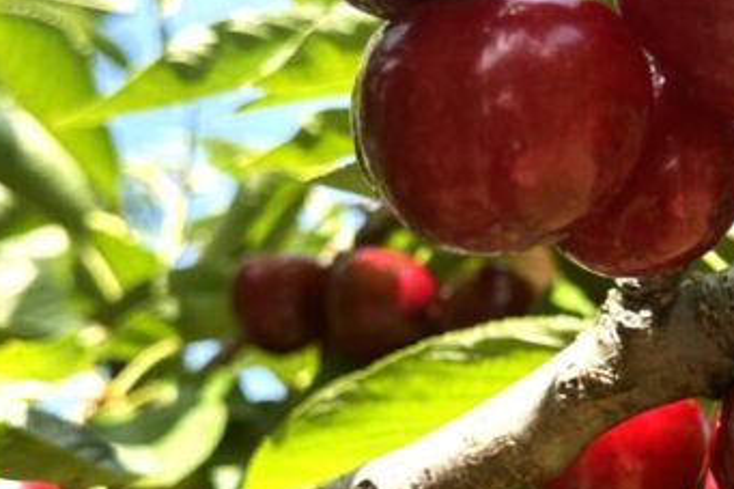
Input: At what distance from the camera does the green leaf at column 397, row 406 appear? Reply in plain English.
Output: 292 millimeters, roughly.
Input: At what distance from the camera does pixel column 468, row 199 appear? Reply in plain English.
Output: 237 millimeters, roughly.
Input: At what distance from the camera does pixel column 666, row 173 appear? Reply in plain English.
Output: 245 millimeters, roughly.
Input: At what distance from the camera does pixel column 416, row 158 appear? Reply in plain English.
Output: 238 millimeters, roughly.
